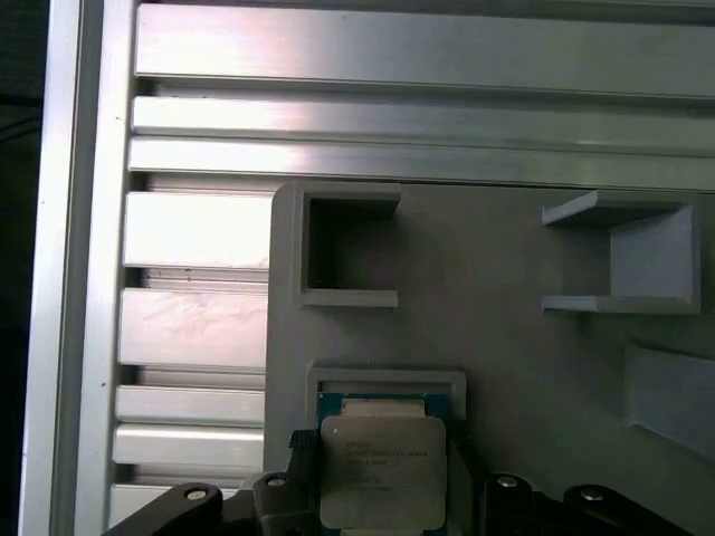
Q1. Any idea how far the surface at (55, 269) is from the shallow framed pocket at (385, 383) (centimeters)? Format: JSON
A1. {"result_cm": 14.2}

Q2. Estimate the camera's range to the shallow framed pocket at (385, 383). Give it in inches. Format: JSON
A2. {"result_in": 6.3}

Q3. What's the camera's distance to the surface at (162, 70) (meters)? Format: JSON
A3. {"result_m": 0.184}

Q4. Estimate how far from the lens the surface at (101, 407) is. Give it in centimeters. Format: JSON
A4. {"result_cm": 17.9}

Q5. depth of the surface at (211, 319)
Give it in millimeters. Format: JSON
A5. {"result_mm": 181}

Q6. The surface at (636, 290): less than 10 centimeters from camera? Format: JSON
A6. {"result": false}

